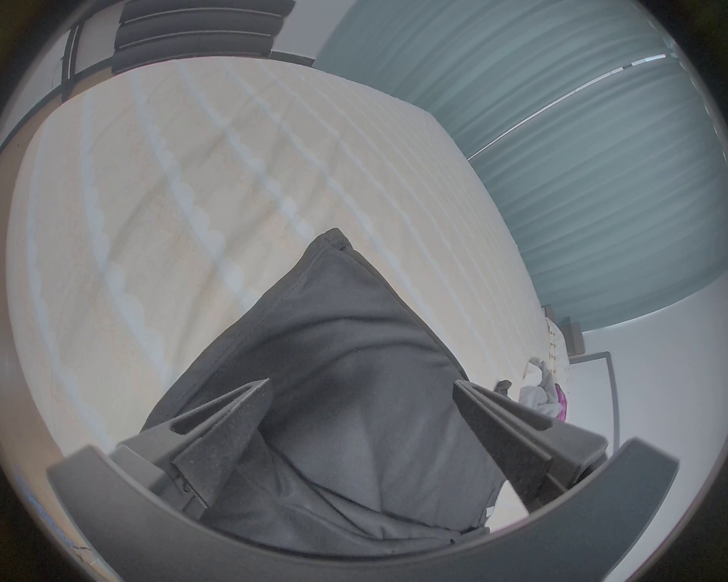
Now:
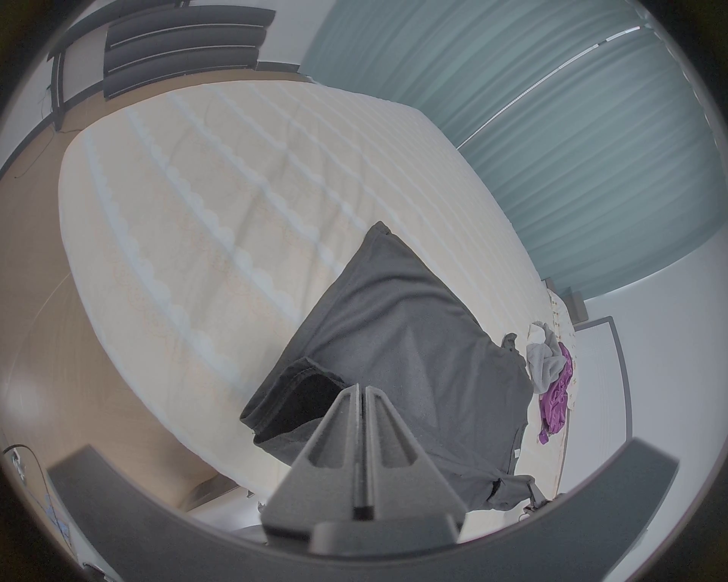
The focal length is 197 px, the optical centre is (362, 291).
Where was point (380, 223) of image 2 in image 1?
[335, 231]
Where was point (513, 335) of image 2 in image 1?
[507, 384]
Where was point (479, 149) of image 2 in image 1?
[491, 163]
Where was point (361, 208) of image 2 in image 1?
[313, 207]
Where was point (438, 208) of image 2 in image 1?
[434, 219]
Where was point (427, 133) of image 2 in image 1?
[435, 136]
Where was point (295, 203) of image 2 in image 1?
[208, 197]
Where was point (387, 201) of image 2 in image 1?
[360, 202]
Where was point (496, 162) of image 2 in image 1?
[507, 178]
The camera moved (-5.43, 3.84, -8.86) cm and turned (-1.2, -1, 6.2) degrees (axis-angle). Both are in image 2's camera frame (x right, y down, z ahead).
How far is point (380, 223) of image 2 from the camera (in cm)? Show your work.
Match in image 1: (335, 231)
Lens distortion: small
With the camera's turn undone = (335, 231) rotated by (1.2, 1, -6.2) degrees = (332, 230)
Shift in x = 332 - 380 = -48 px
Pixels from centre = 332 - 362 = -30 px
Depth = (focal length × move right - pixels from centre × move ahead) / shift = (197 × (-5.43) - (-30) × (-8.86)) / (-48) = (-1069.71 - 265.8) / (-48) = -1335.51 / (-48) = 27.8 cm
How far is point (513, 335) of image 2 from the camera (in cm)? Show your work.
Match in image 1: (507, 384)
Lens distortion: too large to triangulate
Depth ≈ 40.6 cm
